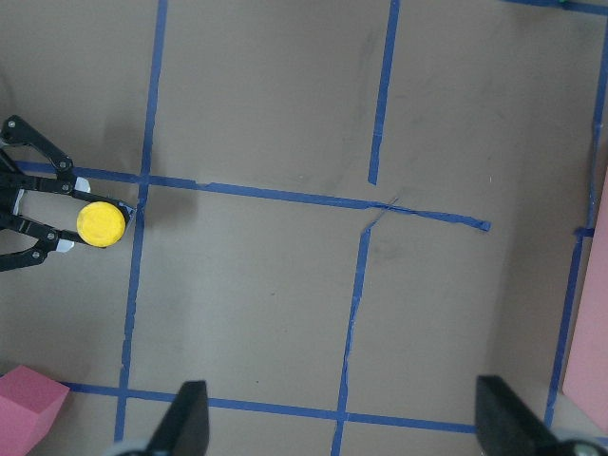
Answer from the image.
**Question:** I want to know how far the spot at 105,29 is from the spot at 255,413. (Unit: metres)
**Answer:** Estimated: 0.444 metres.

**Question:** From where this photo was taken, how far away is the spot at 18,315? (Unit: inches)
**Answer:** Roughly 19.0 inches.

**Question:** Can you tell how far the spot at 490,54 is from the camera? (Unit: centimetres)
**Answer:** Around 46.8 centimetres.

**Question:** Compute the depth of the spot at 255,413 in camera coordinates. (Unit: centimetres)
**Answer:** Roughly 49.7 centimetres.

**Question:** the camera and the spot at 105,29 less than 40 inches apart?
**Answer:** Yes

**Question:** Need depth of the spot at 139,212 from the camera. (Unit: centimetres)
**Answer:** It's about 47.5 centimetres away.

